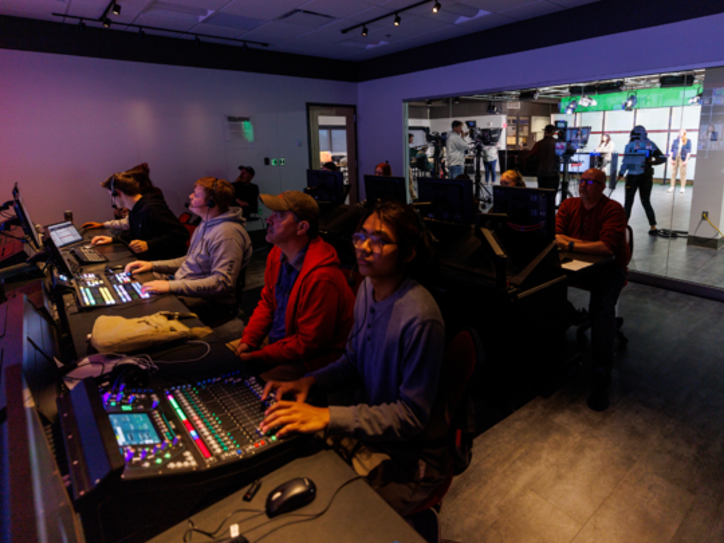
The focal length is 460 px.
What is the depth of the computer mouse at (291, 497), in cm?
99.9
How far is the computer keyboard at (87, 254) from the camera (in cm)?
333.8
